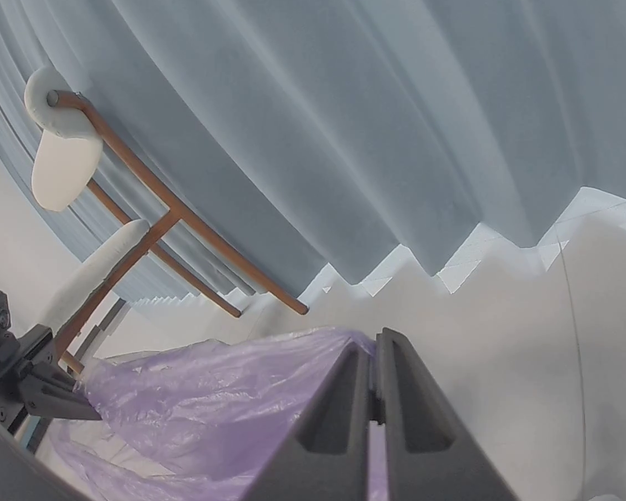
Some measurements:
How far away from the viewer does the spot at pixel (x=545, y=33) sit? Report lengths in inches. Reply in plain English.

The spot at pixel (x=545, y=33) has a depth from the camera of 8.1 inches.

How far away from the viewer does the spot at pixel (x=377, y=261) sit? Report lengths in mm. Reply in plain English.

Seen from the camera, the spot at pixel (x=377, y=261) lies at a depth of 614 millimeters.

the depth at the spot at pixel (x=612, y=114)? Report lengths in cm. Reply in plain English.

From where the picture was taken, the spot at pixel (x=612, y=114) is about 19.7 centimeters away.

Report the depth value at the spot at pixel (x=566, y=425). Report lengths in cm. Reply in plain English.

The distance between the lens and the spot at pixel (x=566, y=425) is 21.2 centimeters.

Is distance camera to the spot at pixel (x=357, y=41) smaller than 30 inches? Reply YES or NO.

YES

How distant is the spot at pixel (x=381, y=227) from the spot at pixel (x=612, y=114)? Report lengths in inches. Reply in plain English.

The real-world distance between the spot at pixel (x=612, y=114) and the spot at pixel (x=381, y=227) is approximately 17.9 inches.

